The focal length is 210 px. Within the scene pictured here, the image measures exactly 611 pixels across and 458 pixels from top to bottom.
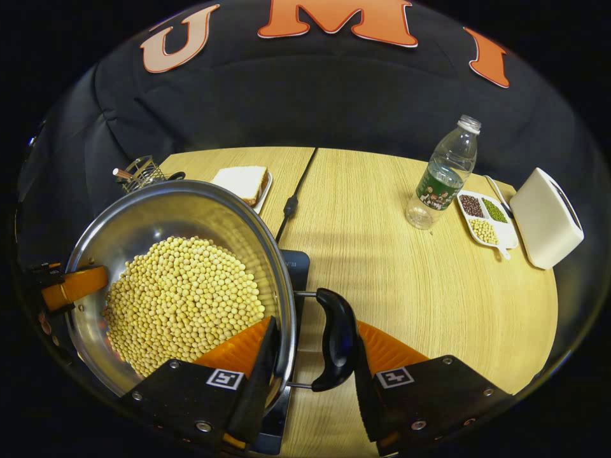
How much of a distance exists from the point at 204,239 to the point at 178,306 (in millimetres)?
85

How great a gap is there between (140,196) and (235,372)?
0.21 m

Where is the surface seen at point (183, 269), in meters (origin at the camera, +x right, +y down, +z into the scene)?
(-0.128, 0.045, 0.189)

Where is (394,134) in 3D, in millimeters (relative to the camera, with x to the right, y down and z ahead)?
(237, -295, 479)

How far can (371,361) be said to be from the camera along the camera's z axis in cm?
7.7

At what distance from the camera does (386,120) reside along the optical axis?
0.45 m

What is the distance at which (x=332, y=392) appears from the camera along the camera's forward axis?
169 millimetres

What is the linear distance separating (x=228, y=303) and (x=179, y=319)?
2.19 inches

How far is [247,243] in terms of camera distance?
171 mm

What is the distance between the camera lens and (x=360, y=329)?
11.6 cm

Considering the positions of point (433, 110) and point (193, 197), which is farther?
point (433, 110)

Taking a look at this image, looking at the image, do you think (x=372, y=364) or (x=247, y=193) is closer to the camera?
(x=372, y=364)

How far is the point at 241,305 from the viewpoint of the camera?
0.559ft

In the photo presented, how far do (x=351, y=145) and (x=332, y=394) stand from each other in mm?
614

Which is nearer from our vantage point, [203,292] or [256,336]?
[256,336]

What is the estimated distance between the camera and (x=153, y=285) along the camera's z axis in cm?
17.2

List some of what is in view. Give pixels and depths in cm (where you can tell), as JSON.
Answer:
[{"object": "cooktop", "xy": [294, 267]}, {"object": "bottle", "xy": [443, 172], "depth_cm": 21.5}]

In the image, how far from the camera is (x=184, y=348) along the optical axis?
5.32 inches
